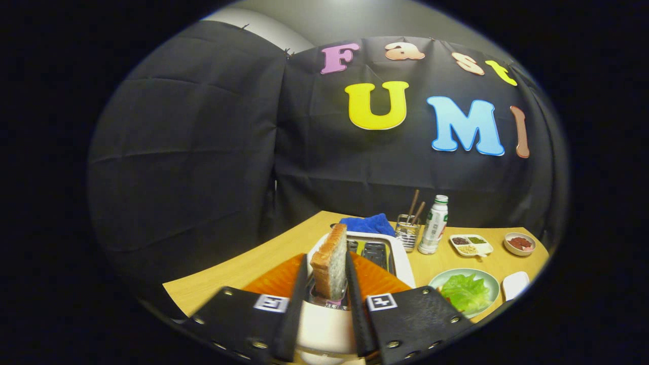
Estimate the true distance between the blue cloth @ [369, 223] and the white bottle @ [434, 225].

20.1 cm

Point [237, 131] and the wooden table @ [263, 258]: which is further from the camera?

point [237, 131]

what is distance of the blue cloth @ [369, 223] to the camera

49.3 cm

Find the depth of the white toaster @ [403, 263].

15.6 cm

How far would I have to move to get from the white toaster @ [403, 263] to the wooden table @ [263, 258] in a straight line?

36.1 cm

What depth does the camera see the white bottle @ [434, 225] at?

38.0 cm

